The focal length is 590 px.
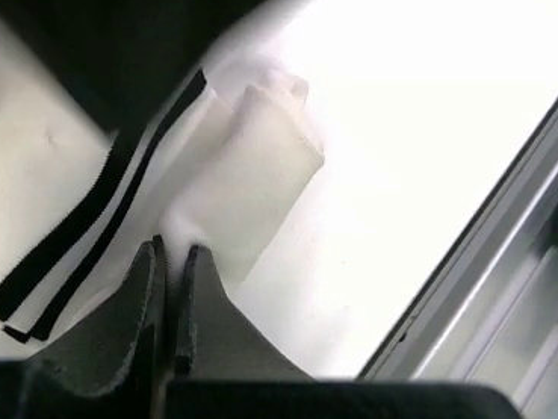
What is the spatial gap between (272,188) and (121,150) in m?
0.04

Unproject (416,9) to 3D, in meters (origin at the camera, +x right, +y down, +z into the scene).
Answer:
(0.048, -0.071, 0.215)

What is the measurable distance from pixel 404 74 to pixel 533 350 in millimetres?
112

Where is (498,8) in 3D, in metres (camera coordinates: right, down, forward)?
(0.084, -0.078, 0.236)

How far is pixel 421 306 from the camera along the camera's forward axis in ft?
0.69

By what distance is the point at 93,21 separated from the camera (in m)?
0.09

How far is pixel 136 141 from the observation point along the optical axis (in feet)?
0.53

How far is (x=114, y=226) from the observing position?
6.14 inches

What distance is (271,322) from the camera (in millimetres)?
179

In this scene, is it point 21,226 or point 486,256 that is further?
point 486,256

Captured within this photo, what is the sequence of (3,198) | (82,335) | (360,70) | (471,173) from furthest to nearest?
1. (471,173)
2. (360,70)
3. (3,198)
4. (82,335)

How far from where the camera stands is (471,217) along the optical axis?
223 mm

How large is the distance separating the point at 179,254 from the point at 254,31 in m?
0.07

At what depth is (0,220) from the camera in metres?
0.14

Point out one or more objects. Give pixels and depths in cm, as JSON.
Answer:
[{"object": "white sock", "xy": [230, 162], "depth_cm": 15.8}]

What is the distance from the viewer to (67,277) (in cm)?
14.9

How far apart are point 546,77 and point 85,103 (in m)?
0.21

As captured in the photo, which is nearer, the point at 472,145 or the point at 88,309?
the point at 88,309
